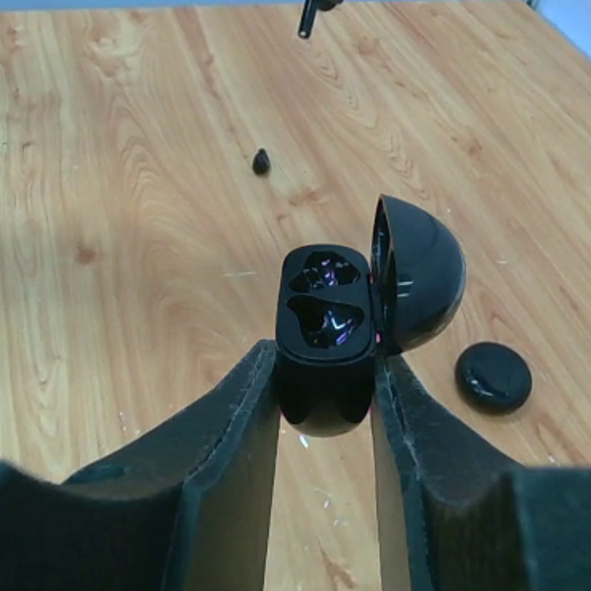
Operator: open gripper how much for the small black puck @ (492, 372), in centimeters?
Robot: 4.7 cm
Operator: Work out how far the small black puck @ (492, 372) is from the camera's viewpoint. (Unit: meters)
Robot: 0.389 m
